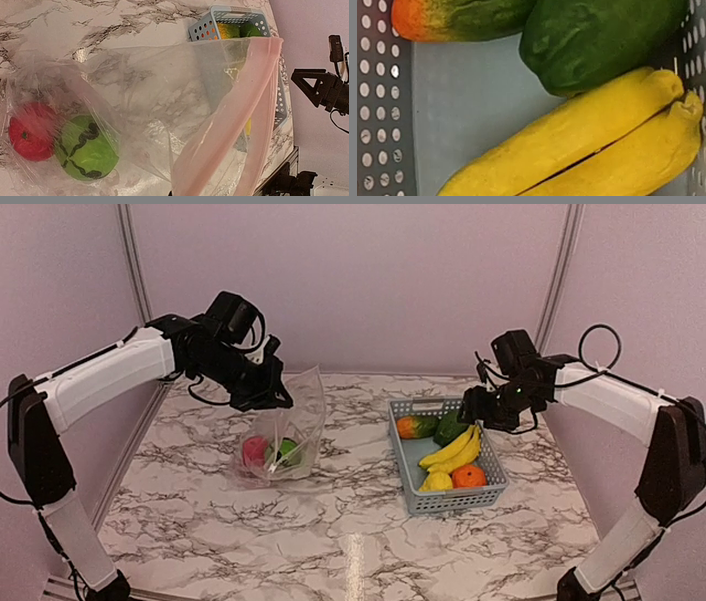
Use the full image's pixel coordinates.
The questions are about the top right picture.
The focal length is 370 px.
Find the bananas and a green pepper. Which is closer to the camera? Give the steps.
Bananas: pixel (571, 161), depth ~ 20.7 cm
Green pepper: pixel (603, 21), depth ~ 17.0 cm
Comparison: 17.0 < 20.7
Closer: green pepper
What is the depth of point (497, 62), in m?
0.251
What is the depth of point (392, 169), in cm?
23.3
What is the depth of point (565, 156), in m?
0.205
